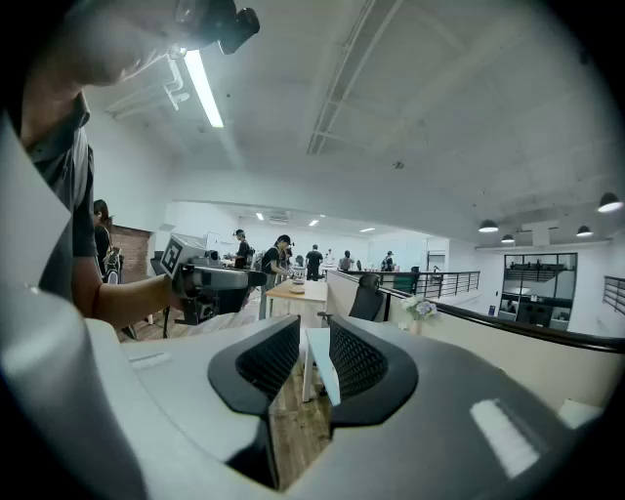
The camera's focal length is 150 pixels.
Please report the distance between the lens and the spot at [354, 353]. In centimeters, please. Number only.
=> 8
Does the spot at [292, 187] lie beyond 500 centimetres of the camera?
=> No
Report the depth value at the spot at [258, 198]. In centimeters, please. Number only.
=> 254
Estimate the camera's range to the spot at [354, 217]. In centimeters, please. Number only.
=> 297
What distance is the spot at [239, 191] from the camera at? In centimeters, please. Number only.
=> 246
